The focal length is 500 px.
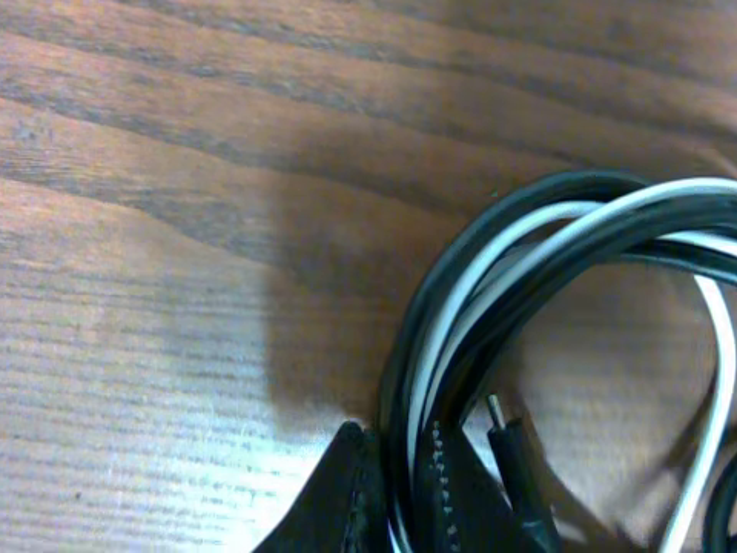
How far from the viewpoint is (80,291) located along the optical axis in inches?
4.28

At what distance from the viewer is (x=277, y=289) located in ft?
0.346

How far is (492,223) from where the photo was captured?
98mm

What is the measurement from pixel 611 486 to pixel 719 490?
2.3 centimetres

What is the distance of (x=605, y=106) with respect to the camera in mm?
96

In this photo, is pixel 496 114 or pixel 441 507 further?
pixel 496 114

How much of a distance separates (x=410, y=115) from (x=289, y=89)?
25 millimetres

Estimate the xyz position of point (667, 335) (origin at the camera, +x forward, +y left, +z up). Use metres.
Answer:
(0.100, -0.063, -0.012)

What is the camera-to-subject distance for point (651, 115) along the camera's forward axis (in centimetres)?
9.5

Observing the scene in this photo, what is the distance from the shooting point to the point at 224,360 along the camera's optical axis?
109mm

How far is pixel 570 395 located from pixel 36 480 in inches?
4.71

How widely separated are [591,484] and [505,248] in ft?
0.186

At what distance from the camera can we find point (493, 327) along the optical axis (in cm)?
9.8

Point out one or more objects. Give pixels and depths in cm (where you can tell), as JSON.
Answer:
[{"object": "small black plug", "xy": [510, 446], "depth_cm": 10.1}, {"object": "cables", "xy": [630, 215]}]

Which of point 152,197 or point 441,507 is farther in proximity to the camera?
point 152,197

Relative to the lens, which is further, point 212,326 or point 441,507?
point 212,326

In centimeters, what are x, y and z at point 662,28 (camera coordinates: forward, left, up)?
(9.3, -5.7, 4.8)

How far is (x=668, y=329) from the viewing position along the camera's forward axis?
0.100 m
